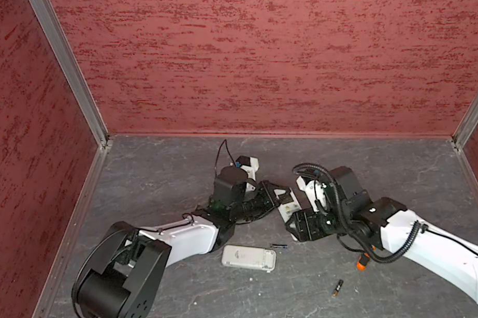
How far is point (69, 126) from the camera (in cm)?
107.2
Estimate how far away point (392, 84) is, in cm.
111.1
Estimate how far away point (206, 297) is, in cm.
89.4
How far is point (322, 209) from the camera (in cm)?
77.8
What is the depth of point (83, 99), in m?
1.132
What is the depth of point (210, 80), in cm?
110.0
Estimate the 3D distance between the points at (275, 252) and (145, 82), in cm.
62.4
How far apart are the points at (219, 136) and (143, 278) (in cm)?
82.0
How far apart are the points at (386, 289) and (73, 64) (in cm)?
102.9
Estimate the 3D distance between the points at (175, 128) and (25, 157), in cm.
47.1
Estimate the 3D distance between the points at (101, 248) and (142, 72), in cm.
70.1
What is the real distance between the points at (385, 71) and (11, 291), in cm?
108.5
